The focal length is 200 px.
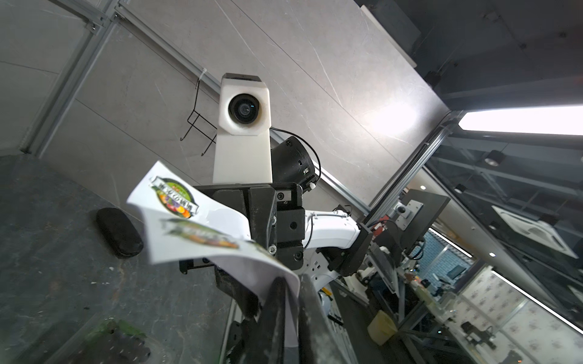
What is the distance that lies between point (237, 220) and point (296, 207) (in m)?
0.08

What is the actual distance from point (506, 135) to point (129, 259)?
105.5 cm

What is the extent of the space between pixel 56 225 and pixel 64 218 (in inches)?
1.14

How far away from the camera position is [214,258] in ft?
0.27

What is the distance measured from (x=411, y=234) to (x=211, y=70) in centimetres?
81.8

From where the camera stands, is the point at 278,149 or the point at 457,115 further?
the point at 457,115

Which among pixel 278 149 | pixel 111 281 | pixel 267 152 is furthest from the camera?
pixel 111 281

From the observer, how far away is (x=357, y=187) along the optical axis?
0.78 m

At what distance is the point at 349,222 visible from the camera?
1.401ft

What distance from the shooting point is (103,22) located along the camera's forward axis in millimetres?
563

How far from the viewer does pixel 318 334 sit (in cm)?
6.1

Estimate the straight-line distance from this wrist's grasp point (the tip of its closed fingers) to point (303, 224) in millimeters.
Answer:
82

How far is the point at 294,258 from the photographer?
0.562 ft

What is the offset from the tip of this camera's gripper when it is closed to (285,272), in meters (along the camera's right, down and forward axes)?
(-0.002, -0.012, -0.010)

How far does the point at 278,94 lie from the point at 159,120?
396mm

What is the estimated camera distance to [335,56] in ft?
2.20

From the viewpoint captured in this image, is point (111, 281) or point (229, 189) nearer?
point (229, 189)

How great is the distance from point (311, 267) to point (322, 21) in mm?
680

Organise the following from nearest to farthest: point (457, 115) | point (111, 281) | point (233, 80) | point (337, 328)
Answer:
point (233, 80) → point (111, 281) → point (457, 115) → point (337, 328)

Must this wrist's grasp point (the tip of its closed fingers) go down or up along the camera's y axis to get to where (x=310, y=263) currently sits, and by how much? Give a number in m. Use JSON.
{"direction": "down", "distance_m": 0.140}

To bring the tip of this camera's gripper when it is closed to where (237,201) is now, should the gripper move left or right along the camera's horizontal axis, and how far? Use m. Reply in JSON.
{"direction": "left", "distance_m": 0.036}

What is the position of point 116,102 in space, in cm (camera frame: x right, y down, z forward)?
(-54.6, -21.1, 63.7)

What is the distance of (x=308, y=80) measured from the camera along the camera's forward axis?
2.227 feet

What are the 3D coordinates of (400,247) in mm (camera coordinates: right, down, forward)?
(369, 235, 690)

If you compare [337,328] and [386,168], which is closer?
[386,168]

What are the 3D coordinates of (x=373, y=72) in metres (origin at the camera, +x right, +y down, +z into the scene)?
(0.282, -0.324, 0.692)

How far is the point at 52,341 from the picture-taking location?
33.7 centimetres
